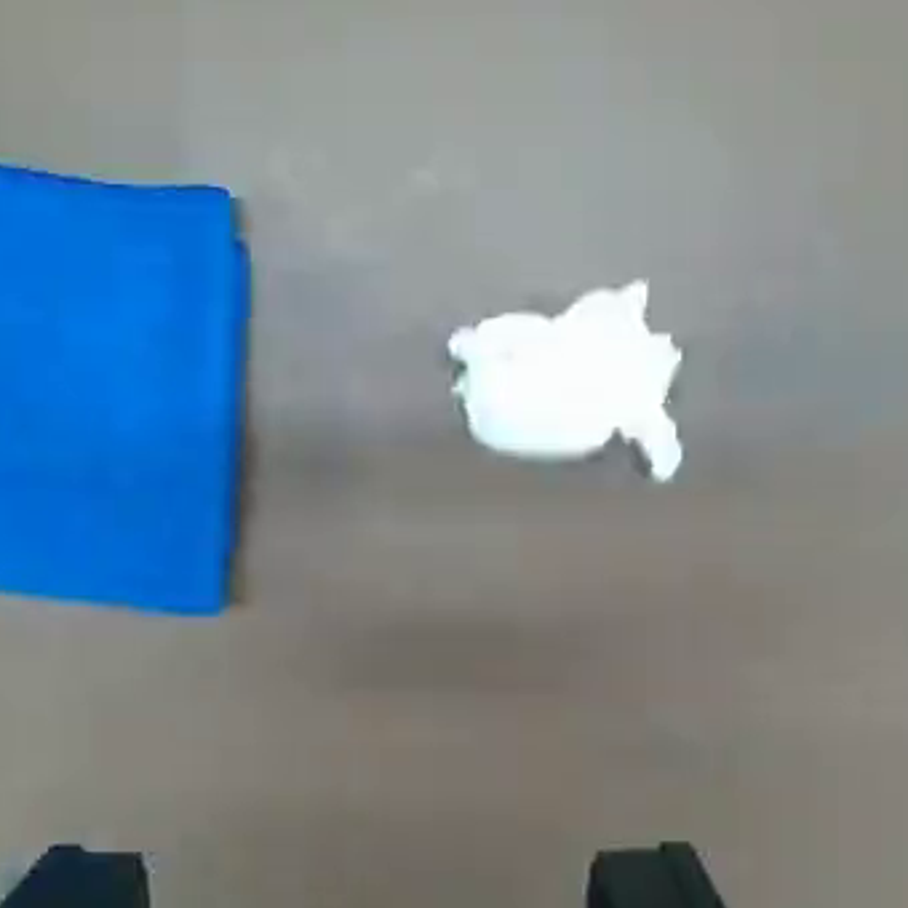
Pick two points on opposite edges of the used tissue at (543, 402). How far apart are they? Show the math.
Physical span ≈ 9.2 cm
Edges: (466, 418), (673, 377)
Apparent span = √((673 − 466)² + (418 − 377)²) = 211 px
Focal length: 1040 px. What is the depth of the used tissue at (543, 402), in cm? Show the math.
Depth = focal length × physical span / apparent span = 1040 × 9.2 / 211 = 45.3 cm
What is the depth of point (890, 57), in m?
0.427
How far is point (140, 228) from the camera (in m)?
0.422
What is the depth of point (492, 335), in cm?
44.7
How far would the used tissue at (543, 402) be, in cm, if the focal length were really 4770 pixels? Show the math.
Depth = focal length × physical span / apparent span = 4770 × 9.2 / 211 = 208.0 cm
